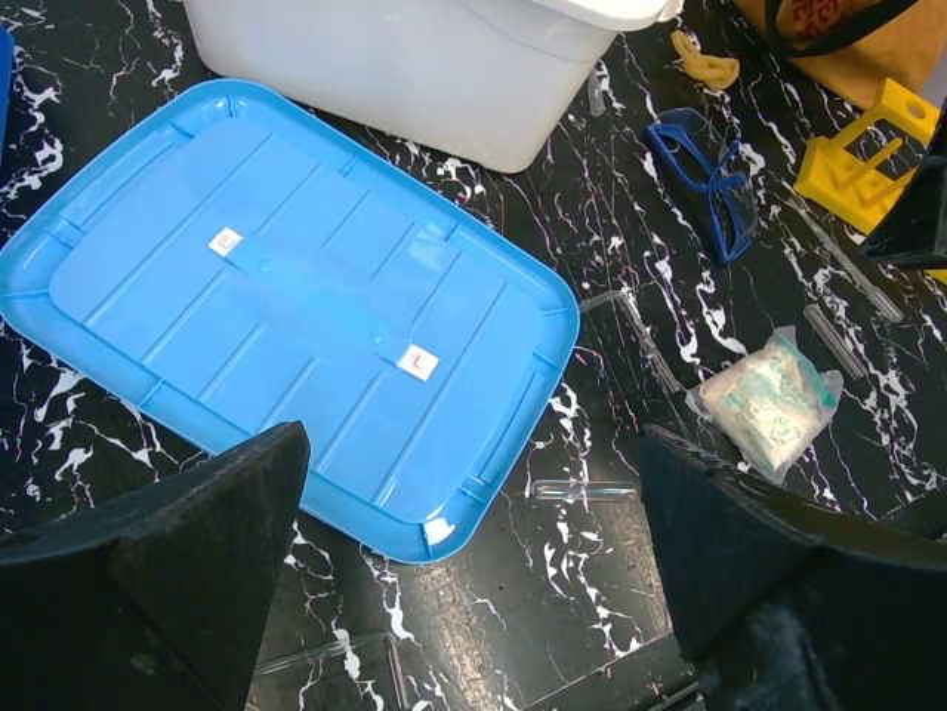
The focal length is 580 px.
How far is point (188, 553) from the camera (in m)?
0.09
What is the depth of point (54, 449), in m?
0.33
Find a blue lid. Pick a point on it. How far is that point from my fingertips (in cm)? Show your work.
Where the fingertips would meet: at (468, 436), depth: about 14.9 cm
Blue lid: at (238, 270), depth: about 38.6 cm
Ahead = object depth - fingertip depth = 38.6 - 14.9 = 23.7 cm
Right of the fingertips: about -15.7 cm
Down from the fingertips: about -8.0 cm
Distance = sqrt(ahead^2 + right^2 + down^2) = sqrt(23.7^2 + (-15.7)^2 + (-8.0)^2) = 29.5 cm
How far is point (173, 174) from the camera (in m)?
0.40
